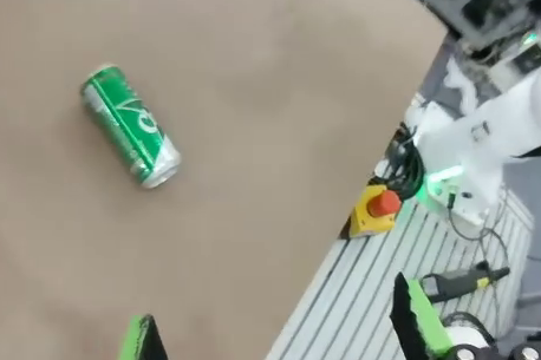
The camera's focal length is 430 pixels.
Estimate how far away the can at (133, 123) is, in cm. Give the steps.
Physical span ≈ 5.2 cm
Edge pixels: (110, 140), (150, 112)
Span in the image = √((150 − 110)² + (140 − 112)²) = 49 px
Distance = focal length × physical span ÷ span in the image = 430 × 5.2 ÷ 49 = 45.6 cm
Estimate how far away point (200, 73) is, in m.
0.528
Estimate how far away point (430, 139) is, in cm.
78.2
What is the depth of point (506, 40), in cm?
232.6
